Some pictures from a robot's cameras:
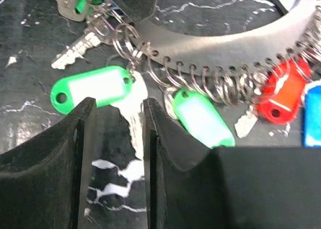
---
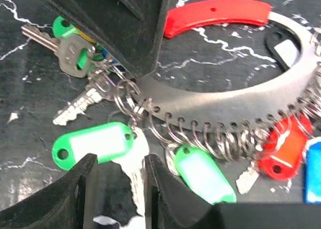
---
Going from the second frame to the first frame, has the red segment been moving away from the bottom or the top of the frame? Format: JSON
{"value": "the bottom"}

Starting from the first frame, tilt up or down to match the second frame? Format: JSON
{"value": "up"}

